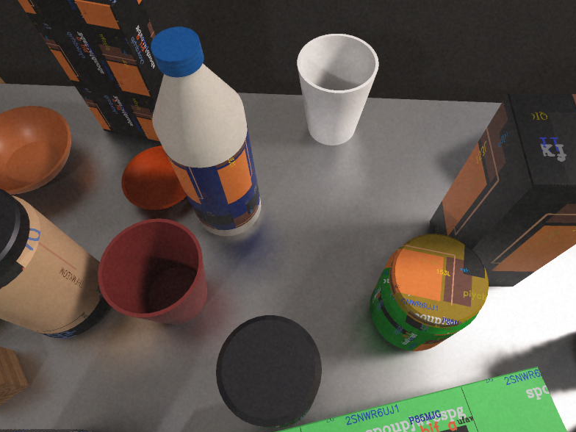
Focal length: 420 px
What distance is the bottle at pixel (x=204, y=135) from the camera at? No need to be exact. Answer: 297 mm
What distance is the spot at (x=444, y=178) from the camera at? No need to be exact. Answer: 459 mm
What distance is the cup at pixel (x=336, y=73) from the camera at? No need to be exact. Answer: 462 mm
What distance is the bowl at pixel (x=29, y=148) from the camera at? No need to be exact. Answer: 489 mm
